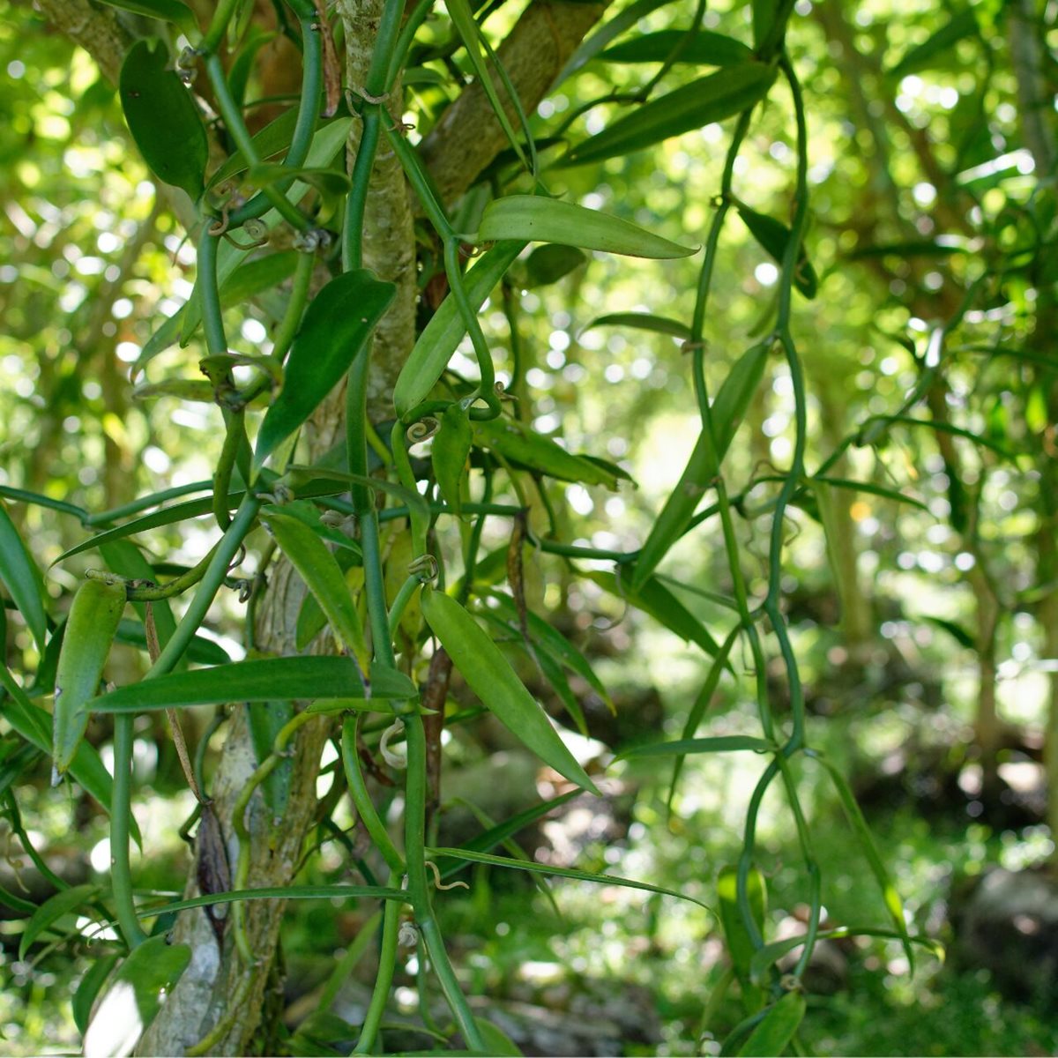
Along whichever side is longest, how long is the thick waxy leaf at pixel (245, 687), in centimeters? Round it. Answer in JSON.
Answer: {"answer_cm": 15}
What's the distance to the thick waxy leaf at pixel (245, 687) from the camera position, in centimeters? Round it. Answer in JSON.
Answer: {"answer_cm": 77}
